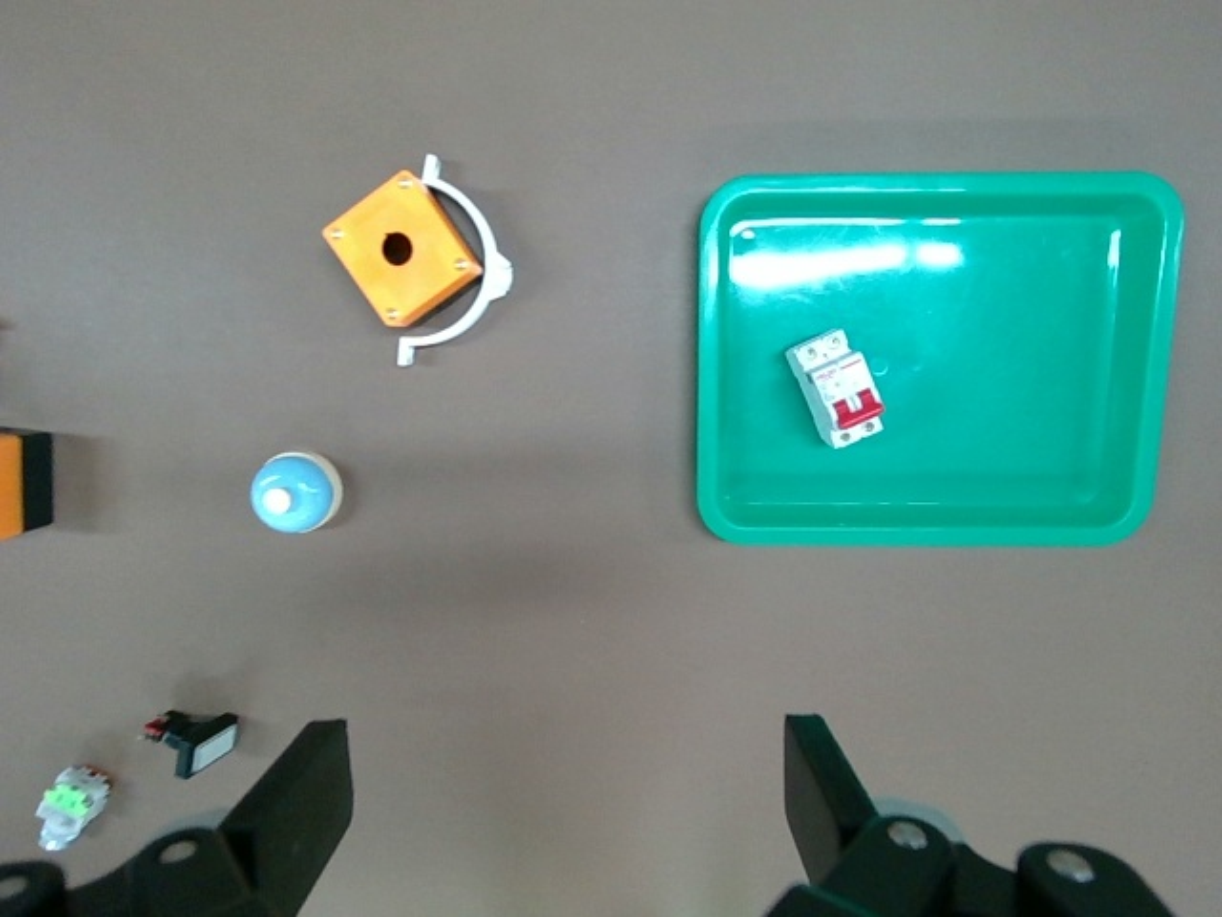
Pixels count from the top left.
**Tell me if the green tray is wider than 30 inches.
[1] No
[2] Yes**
[1] No

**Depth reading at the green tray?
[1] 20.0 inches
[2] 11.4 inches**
[1] 20.0 inches

